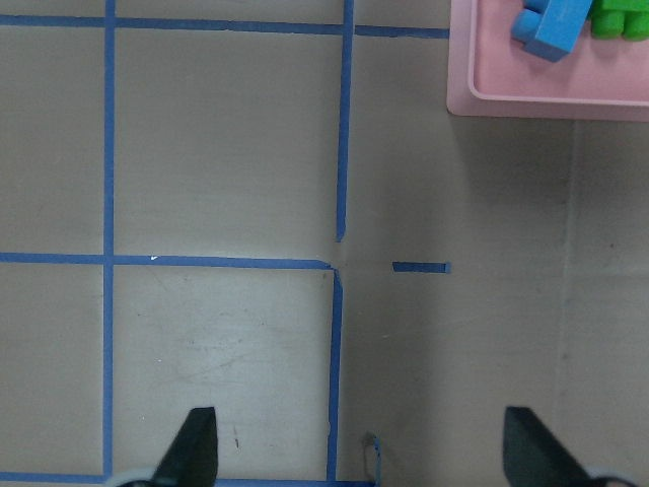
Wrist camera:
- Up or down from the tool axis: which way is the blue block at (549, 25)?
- up
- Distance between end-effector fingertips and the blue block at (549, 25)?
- around 0.433m
